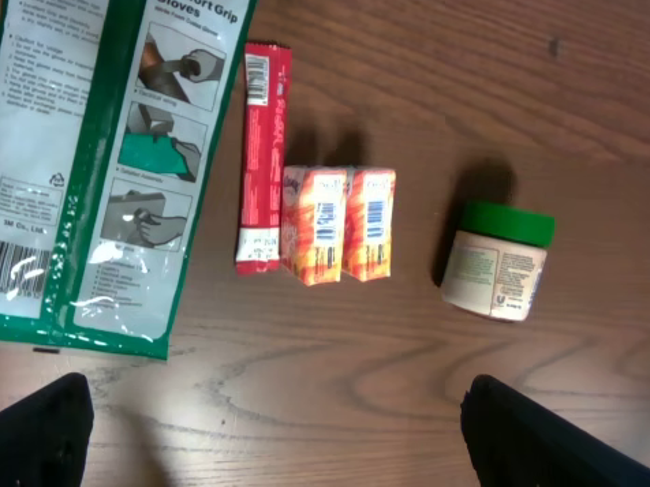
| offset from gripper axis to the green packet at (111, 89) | left by 9.6 centimeters, up by 3.9 centimeters |
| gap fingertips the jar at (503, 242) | 28.4 centimeters |
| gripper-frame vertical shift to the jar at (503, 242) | down by 6.9 centimeters |
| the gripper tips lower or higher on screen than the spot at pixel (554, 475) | higher |
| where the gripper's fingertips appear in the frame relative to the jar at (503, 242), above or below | below |
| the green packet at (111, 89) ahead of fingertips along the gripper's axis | 20.4 centimeters |
